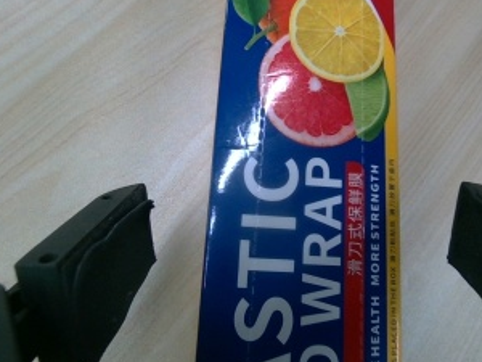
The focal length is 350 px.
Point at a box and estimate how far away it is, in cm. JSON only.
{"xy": [301, 300], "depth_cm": 8.4}
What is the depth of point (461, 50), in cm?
17.1
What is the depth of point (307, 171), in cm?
9.0
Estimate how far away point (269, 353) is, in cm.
8.1
